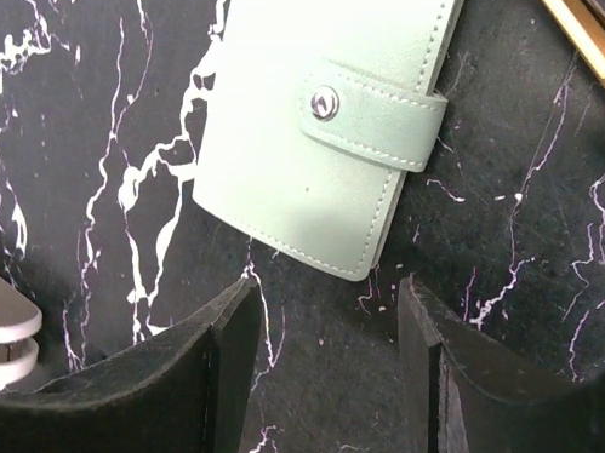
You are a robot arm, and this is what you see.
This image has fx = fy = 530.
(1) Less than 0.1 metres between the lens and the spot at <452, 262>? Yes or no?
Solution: no
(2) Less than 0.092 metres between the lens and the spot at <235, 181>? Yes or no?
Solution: no
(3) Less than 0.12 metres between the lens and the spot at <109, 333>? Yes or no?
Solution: no
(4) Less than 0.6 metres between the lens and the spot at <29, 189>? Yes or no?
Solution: yes
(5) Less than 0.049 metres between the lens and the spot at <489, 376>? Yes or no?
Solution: no
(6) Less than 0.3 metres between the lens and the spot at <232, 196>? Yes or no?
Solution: yes
